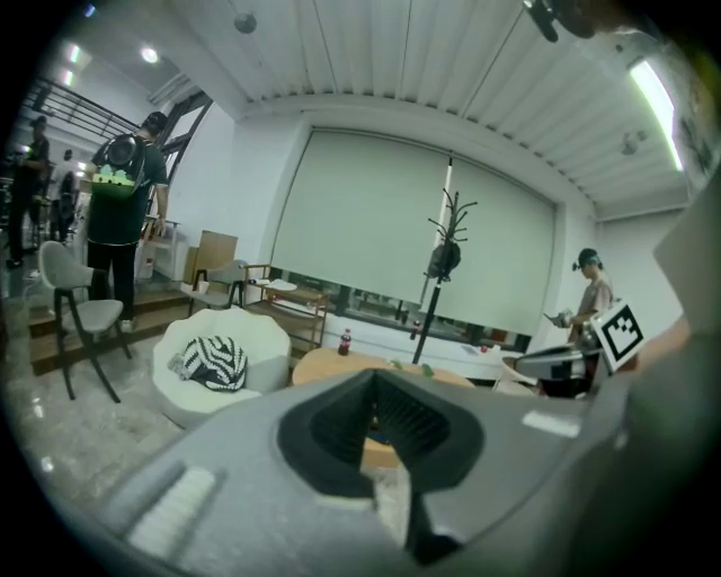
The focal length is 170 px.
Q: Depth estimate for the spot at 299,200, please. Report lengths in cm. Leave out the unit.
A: 164.2
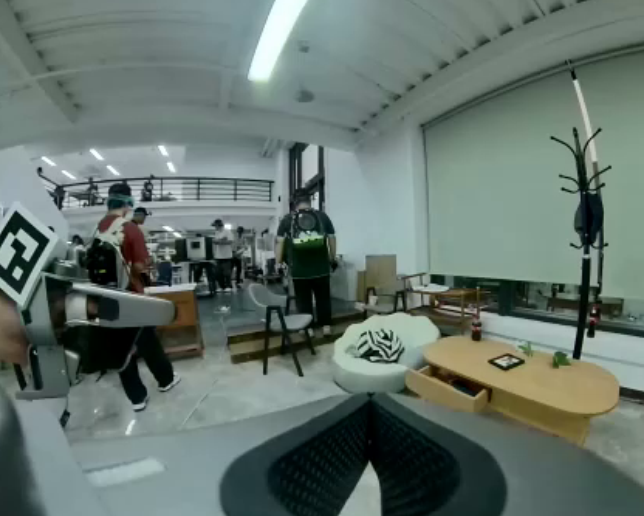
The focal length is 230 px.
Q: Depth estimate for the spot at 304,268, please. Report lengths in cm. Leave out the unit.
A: 229.6
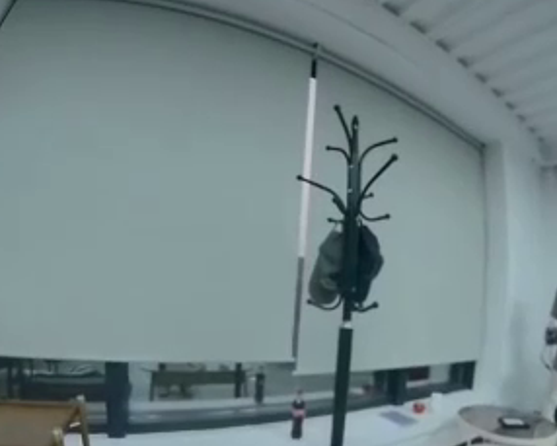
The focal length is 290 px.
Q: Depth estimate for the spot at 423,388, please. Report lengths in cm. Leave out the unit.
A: 177.9
